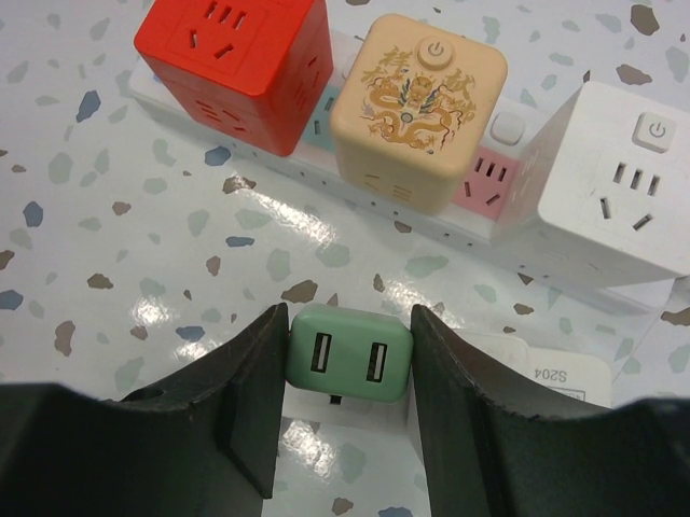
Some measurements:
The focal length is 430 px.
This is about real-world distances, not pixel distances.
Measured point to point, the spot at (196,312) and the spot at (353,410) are 10.3cm apart.
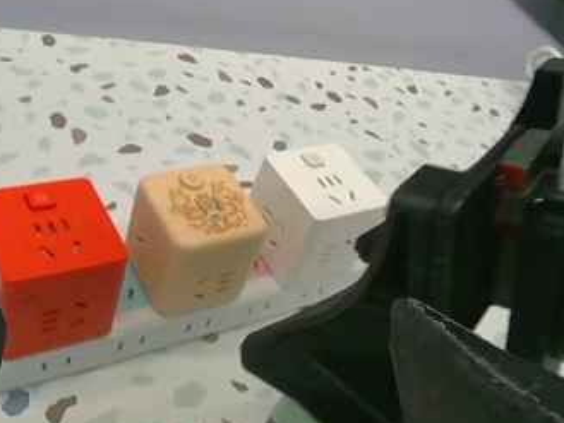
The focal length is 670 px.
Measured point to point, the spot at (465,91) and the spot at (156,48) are 35.0cm apart.
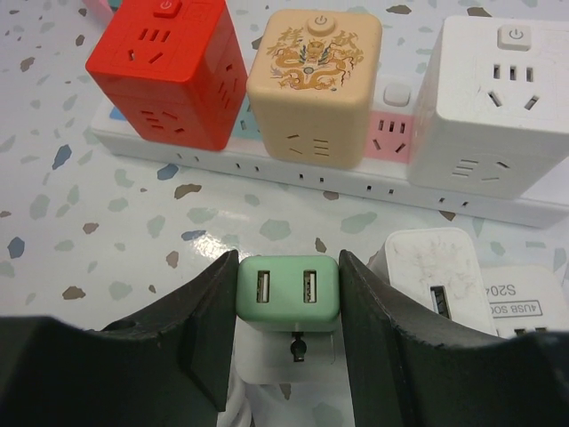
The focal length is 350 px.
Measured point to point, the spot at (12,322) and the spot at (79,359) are 1.1cm apart.
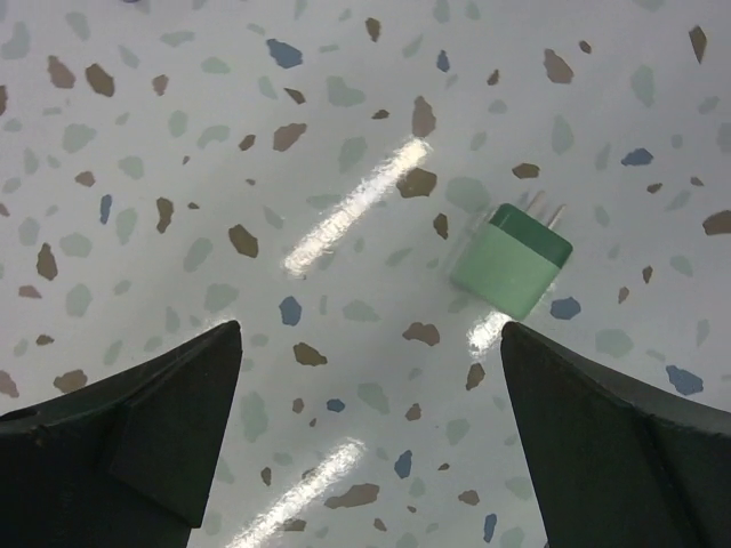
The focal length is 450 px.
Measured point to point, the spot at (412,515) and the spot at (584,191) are 19.7cm apart.
